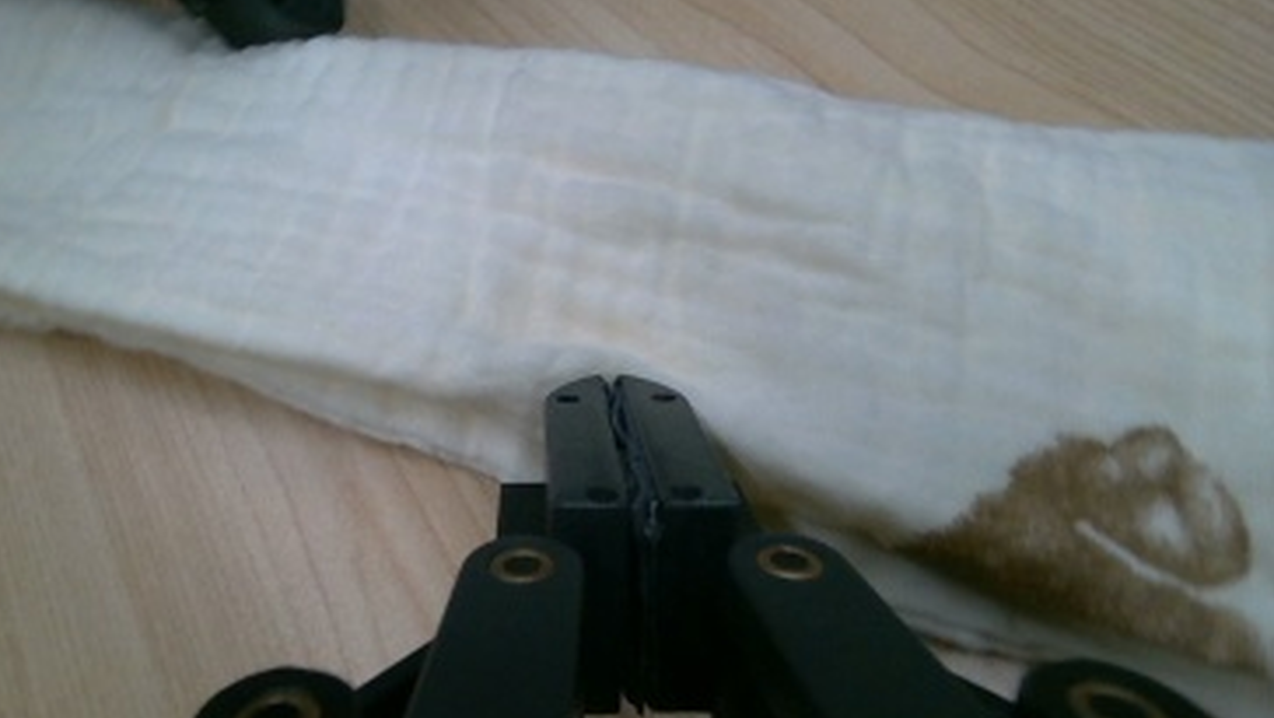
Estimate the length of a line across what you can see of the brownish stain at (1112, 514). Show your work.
Real size ≈ 2.3 cm
Opposite edges: (1081, 619), (1139, 428)
Apparent size = √((1139 - 1081)² + (619 - 428)²) = 200 px
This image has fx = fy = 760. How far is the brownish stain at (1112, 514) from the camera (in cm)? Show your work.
Distance = focal length × real size / apparent size = 760 × 2.3 / 200 = 8.7 cm
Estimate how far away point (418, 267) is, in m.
0.11
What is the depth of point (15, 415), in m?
0.13
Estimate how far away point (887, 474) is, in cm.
8.8
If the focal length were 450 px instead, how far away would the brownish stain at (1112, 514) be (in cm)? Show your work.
Distance = focal length × real size / apparent size = 450 × 2.3 / 200 = 5.2 cm
